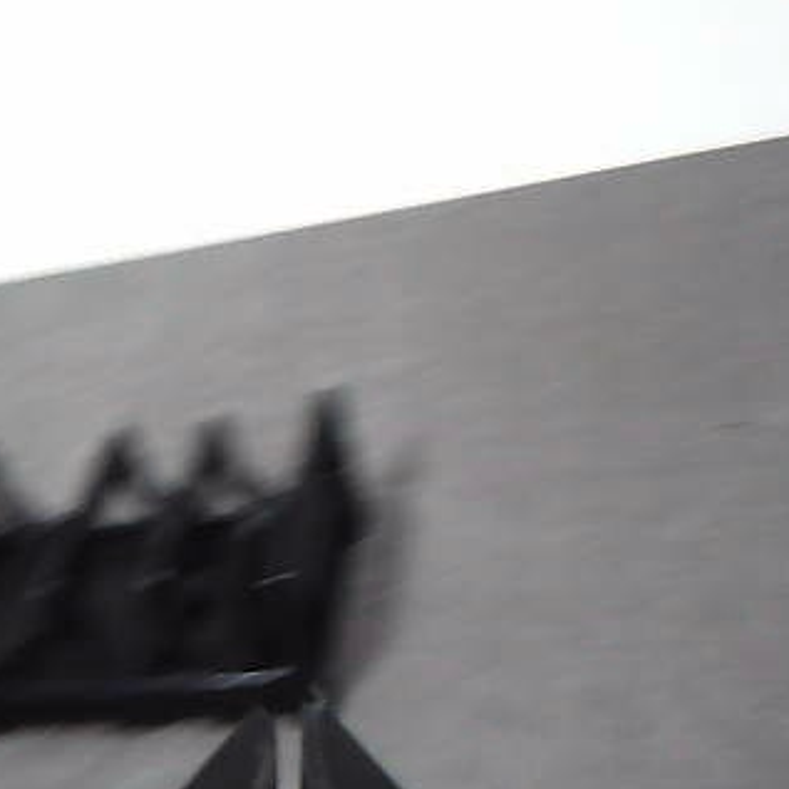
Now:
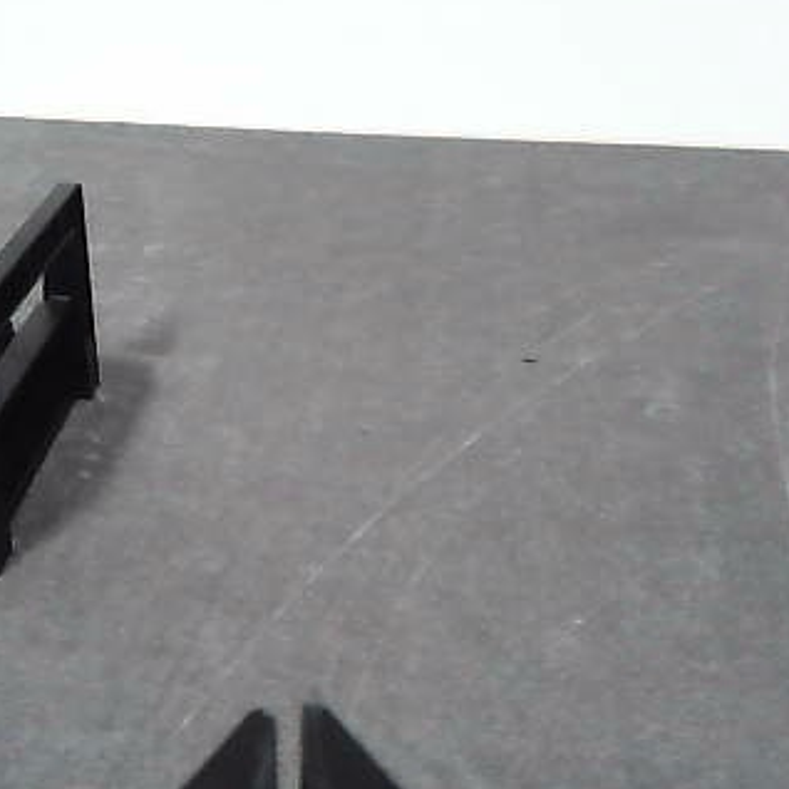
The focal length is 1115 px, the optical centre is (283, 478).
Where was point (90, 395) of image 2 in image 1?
[362, 540]
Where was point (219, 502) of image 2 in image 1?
[486, 624]
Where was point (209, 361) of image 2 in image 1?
[451, 480]
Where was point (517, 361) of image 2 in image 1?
[720, 428]
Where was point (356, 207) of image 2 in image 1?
[549, 277]
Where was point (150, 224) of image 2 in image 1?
[374, 339]
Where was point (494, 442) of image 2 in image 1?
[708, 524]
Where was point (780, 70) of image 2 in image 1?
out of view
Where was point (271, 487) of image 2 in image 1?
[525, 603]
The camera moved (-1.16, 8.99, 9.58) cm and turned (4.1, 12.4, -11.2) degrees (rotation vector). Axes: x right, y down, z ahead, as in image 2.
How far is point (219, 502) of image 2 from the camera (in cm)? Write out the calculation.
In image 1: (486, 624)
Lens distortion: small
Corrected for the turn = (486, 624) rotated by (-4.1, -12.4, 11.2) degrees = (205, 717)
Disparity in y = 717 − 502 = 215 px
Pixels from centre = 717 − 478 = 239 px
Depth = (focal length × move down − pixels from centre × move ahead) ÷ disparity = (1115 × 8.99 − 239 × 9.58) ÷ 215 = (10023.85 − 2289.62) ÷ 215 = 7734.23 ÷ 215 = 36.0 cm
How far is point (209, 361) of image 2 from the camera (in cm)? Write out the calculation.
In image 1: (451, 480)
Lens distortion: small
Corrected for the turn = (451, 480) rotated by (-4.1, -12.4, 11.2) degrees = (199, 568)
Disparity in y = 568 − 361 = 207 px
Pixels from centre = 568 − 478 = 90 px
Depth = (focal length × move down − pixels from centre × move ahead) ÷ disparity = (1115 × 8.99 − 90 × 9.58) ÷ 207 = (10023.85 − 862.2) ÷ 207 = 9161.65 ÷ 207 = 44.3 cm
